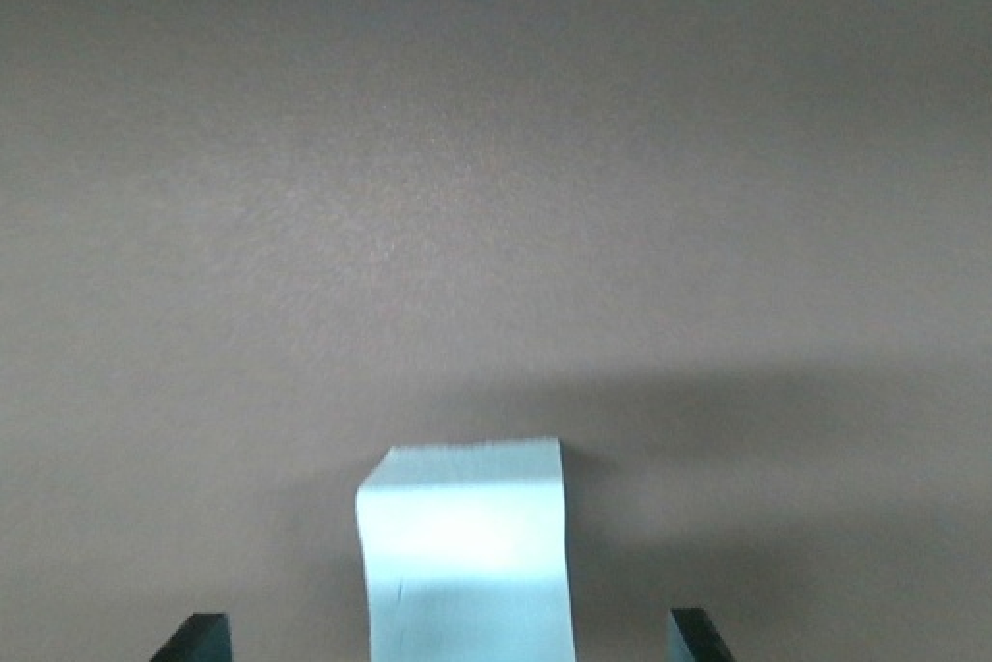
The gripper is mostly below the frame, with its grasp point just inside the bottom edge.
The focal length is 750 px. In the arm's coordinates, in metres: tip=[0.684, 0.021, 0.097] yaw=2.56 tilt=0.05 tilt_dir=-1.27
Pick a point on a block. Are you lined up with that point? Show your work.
Block: pixel (468, 572)
Going straight down, the gripper lands at: (467, 596)
Offset right in the image ≈ 0.000 m
Offset up in the image ≈ 0.007 m
Image right, in the arm's axes = (cos(yaw), sin(yaw)) = (cos(2.56), sin(2.56)) = (-0.836, 0.549)
Image up, in the arm's axes = (-sin(yaw), cos(yaw)) = (-0.549, -0.836)
Move = offset right × image right + offset up × image up = 0.000 × (-0.836, 0.549) + 0.007 × (-0.549, -0.836) = (-0.004, -0.006) m
Target = tip + move = (0.684, 0.021) + (-0.004, -0.006) = (0.680, 0.015) m
Distance to move = √((-0.004)² + (-0.006)²) = 0.007 m
Lined up (within 0.02 m)? 0.007 < 0.02, so yes
